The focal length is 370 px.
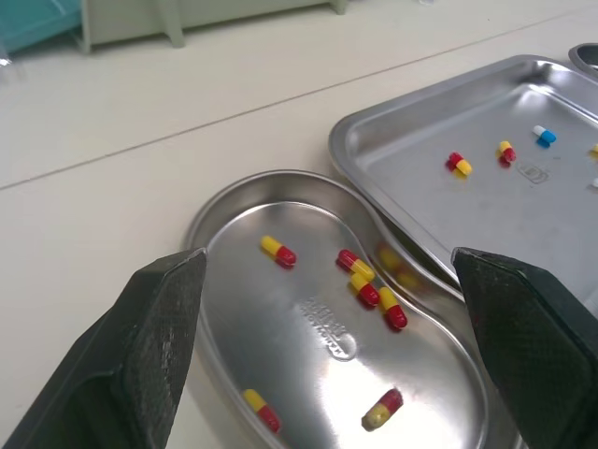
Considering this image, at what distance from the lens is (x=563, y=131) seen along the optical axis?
33.2 centimetres

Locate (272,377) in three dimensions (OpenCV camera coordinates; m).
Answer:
(-0.014, 0.069, 0.165)

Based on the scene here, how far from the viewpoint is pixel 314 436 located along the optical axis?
15.2 cm

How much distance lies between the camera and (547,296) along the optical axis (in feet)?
0.22

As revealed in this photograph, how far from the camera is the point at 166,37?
353 mm

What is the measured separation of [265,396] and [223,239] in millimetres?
82

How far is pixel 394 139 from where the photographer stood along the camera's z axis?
0.29 metres

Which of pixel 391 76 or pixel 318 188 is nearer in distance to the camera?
pixel 318 188

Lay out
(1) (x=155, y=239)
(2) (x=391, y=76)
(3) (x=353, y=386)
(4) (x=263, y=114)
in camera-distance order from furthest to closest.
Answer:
(2) (x=391, y=76), (4) (x=263, y=114), (1) (x=155, y=239), (3) (x=353, y=386)

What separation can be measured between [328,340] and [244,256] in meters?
0.06

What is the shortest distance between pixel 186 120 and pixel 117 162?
2.47 inches

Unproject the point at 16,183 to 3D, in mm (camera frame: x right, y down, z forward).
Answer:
(-177, -24, 225)

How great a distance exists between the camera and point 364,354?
178mm

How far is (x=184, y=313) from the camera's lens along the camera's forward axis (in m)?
0.08

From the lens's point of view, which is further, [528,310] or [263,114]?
[263,114]

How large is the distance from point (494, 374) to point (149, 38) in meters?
0.39

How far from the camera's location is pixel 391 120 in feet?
0.93

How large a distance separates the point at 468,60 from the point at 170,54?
0.31 metres

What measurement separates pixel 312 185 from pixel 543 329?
6.63 inches

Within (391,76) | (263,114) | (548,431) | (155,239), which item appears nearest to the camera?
(548,431)

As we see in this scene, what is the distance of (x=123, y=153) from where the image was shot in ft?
0.82

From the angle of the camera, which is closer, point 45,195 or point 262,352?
point 262,352

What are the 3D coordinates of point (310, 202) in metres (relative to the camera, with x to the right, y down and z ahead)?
(0.005, -0.013, 0.226)
